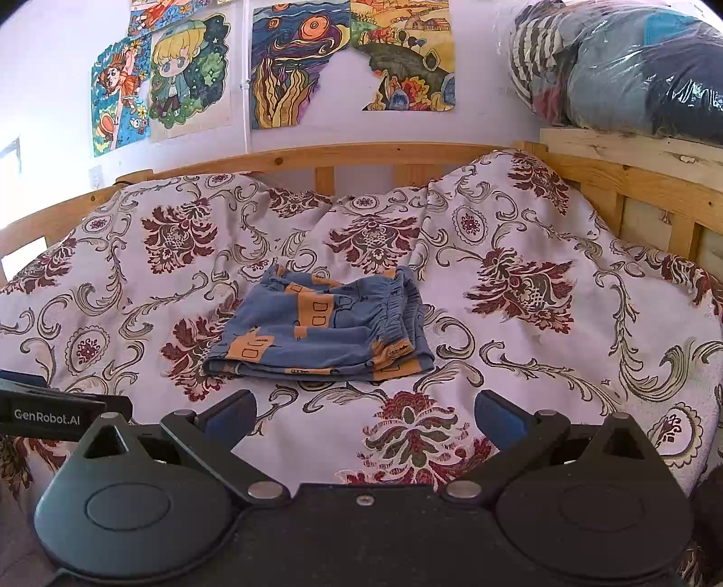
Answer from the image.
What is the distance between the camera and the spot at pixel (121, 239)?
The spot at pixel (121, 239) is at a depth of 476 mm.
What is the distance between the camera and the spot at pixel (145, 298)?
The spot at pixel (145, 298) is at a depth of 435 mm.
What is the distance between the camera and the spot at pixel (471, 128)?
The spot at pixel (471, 128) is at a depth of 759 mm.
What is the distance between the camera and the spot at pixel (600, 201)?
The spot at pixel (600, 201) is at a depth of 506 mm.
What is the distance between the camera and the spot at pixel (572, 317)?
The spot at pixel (572, 317) is at a depth of 336 mm.
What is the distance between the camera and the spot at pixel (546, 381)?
The spot at pixel (546, 381) is at a depth of 255 mm.
